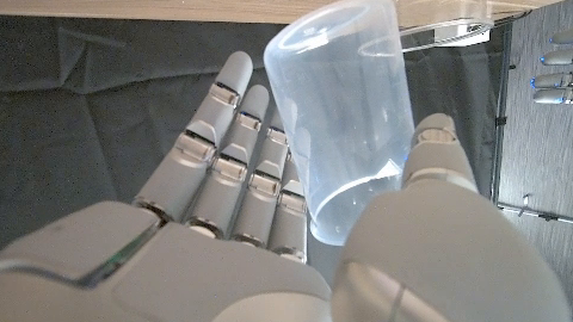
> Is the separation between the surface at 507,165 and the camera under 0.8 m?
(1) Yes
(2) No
(2) No
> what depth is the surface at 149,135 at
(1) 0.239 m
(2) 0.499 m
(2) 0.499 m
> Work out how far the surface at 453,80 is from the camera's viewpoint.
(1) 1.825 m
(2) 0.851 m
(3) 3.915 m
(2) 0.851 m
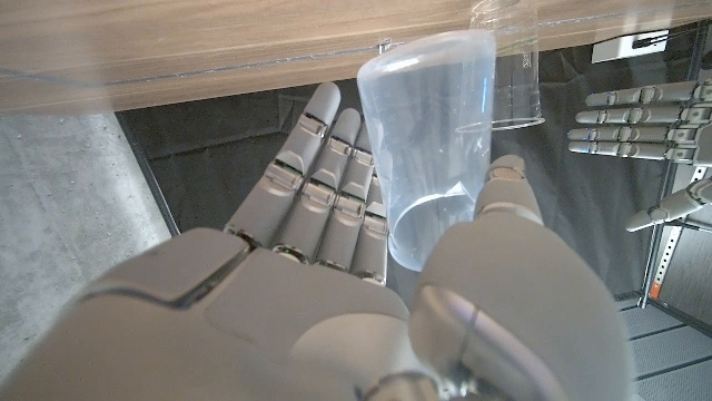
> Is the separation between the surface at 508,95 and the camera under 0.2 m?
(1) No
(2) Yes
(1) No
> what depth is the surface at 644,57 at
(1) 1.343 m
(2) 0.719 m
(2) 0.719 m
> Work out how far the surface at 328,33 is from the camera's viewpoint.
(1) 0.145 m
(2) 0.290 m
(2) 0.290 m
